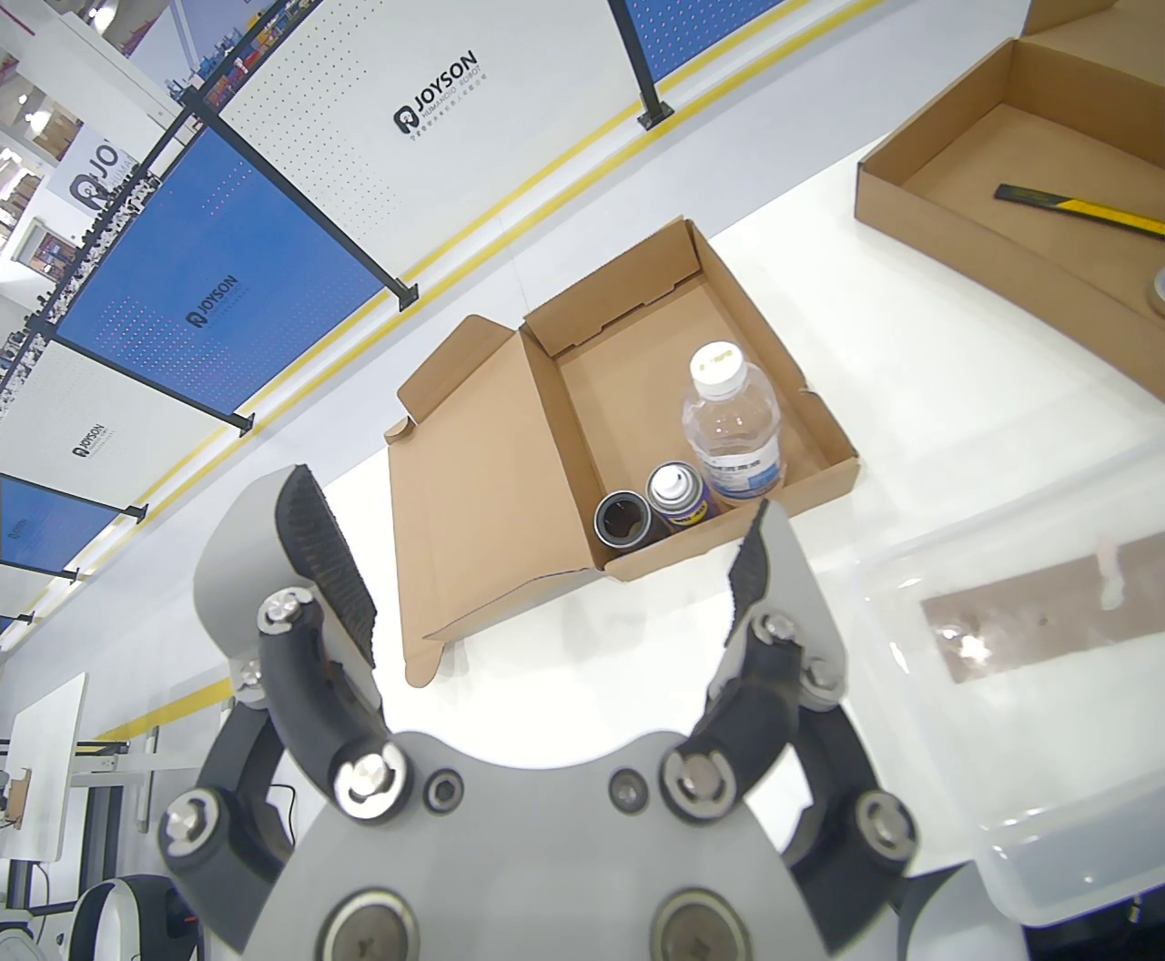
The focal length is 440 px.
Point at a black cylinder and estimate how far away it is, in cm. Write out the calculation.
Location: (622, 519)
Edges: (610, 493), (641, 547)
Size in the image = sqrt((641 - 610)**2 + (547 - 493)**2) = 62 px
True size ~ 5.3 cm
Distance from the camera = focal length * true size / size in the image = 440 * 5.3 / 62 = 37.6 cm
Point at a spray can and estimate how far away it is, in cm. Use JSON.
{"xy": [678, 492], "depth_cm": 32.2}
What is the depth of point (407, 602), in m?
0.519
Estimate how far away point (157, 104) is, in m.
1.472
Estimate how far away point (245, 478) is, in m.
2.648
